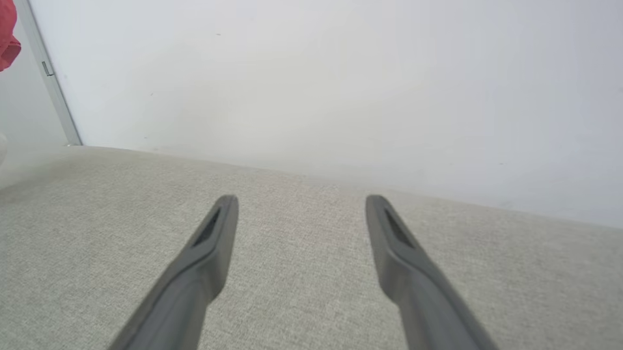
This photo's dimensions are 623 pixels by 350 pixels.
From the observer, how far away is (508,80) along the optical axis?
0.433 meters

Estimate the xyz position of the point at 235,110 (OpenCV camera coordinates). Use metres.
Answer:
(-0.146, -0.126, 0.616)

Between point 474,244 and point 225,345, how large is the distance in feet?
0.678

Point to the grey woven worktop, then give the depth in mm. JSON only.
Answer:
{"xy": [299, 345], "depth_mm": 179}

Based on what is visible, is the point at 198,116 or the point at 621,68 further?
the point at 198,116

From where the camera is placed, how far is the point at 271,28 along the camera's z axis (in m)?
0.525

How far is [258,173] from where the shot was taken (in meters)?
0.404

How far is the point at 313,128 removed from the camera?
56.8 centimetres

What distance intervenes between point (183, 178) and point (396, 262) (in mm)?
354

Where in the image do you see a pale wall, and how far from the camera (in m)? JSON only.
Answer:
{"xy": [338, 53], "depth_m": 0.501}

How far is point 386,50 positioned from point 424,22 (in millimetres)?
60

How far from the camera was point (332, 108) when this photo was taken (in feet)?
1.775

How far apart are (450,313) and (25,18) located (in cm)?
102.8

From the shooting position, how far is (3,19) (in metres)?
0.305

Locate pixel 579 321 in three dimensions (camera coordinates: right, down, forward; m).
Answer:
(0.165, 0.090, 0.193)

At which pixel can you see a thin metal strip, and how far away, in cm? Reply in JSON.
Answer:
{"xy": [47, 68], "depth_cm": 76.9}

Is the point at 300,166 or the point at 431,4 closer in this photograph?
the point at 431,4

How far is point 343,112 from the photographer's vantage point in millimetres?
536

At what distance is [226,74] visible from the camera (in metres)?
0.591

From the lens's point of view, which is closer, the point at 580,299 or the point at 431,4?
the point at 580,299
